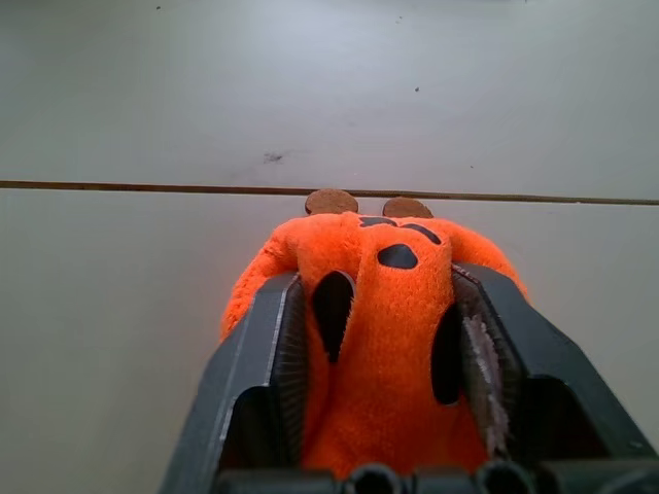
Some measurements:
1. Please report the distance between the lens and the toy @ 375,340. I need it in mm. Roughly is fine.
80 millimeters
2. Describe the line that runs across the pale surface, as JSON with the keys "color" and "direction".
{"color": "brown", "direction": "horizontal"}
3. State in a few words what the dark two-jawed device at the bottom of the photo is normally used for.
Gripping and holding objects
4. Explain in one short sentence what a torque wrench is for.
A torque wrench tightens a bolt or nut to a set torque.
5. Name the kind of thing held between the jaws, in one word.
Toy
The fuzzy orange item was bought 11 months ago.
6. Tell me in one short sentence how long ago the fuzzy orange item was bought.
It was bought 11 months ago.
